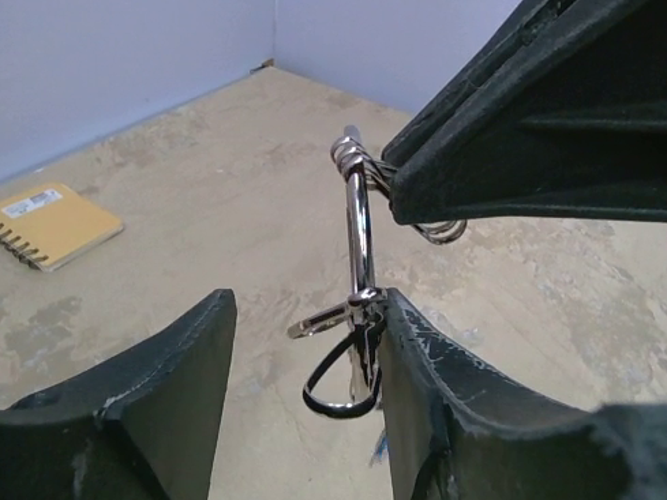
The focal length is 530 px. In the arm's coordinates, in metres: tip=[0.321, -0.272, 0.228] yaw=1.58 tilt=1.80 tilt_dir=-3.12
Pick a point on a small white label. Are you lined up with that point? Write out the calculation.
Small white label: at (44, 199)
Going straight down, the gripper lands: below the picture
Gap right in the picture ≈ -0.244 m
Gap up in the picture ≈ 0.310 m
Picture right, in the arm's axes = (cos(yaw), sin(yaw)) = (cos(1.58), sin(1.58)) = (-0.009, 1.000)
Picture up, in the arm's axes = (-sin(yaw), cos(yaw)) = (-1.000, -0.009)
Move = gap right * picture right + gap up * picture up = -0.244 * (-0.009, 1.000) + 0.310 * (-1.000, -0.009) = (-0.308, -0.247) m
New position = tip + move = (0.321, -0.272) + (-0.308, -0.247) = (0.013, -0.519) m
Distance to move = sqrt((-0.308)^2 + (-0.247)^2) = 0.395 m
Lined up (within 0.02 m)? 0.395 >= 0.02, so no
